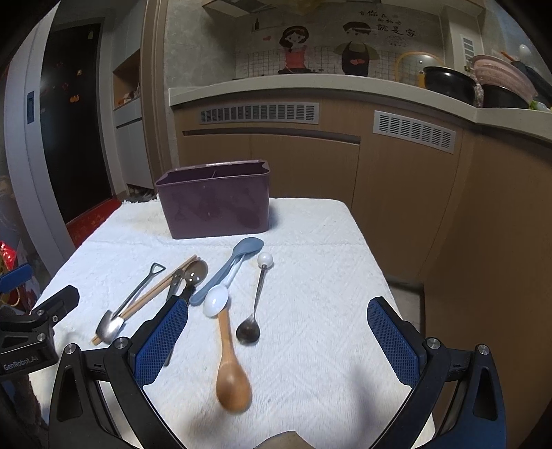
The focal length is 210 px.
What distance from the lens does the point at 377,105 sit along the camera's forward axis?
21.34 inches

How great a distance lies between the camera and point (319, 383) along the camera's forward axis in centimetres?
15.9

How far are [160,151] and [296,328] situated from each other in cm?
111.7

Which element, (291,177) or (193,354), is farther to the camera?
(291,177)

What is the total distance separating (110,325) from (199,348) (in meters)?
0.12

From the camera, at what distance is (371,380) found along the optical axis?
0.504 ft

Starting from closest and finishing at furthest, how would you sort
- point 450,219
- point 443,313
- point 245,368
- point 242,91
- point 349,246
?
point 245,368 < point 349,246 < point 443,313 < point 450,219 < point 242,91

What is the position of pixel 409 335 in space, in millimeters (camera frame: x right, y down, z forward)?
(54, 42, 67)

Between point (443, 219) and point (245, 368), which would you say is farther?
point (443, 219)

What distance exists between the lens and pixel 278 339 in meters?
0.20

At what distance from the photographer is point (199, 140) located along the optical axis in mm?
947

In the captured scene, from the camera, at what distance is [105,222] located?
0.41 metres

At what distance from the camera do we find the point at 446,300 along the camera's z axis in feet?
1.80

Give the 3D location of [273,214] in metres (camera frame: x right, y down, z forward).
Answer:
(-0.006, -0.040, 0.421)

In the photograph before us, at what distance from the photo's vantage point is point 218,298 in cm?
23.7

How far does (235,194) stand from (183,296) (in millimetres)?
169

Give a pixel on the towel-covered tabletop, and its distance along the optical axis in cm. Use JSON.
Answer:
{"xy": [310, 242], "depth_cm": 34.3}

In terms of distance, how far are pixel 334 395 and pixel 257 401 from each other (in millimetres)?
68
